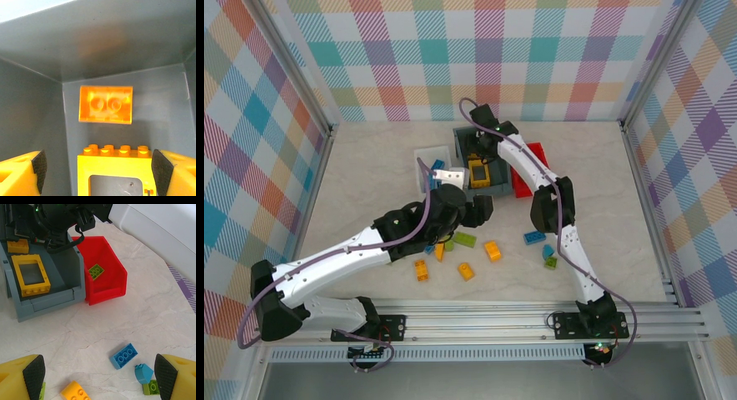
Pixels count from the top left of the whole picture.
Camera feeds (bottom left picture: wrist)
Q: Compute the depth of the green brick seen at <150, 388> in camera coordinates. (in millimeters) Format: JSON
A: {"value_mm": 358}
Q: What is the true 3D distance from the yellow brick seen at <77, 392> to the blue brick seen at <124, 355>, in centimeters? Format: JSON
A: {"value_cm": 14.4}
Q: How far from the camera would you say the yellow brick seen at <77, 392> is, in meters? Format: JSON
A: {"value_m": 0.283}
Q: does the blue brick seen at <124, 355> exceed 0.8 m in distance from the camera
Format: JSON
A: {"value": false}
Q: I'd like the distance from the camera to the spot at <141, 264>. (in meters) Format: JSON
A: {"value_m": 0.607}
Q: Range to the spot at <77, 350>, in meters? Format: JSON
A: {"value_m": 0.357}
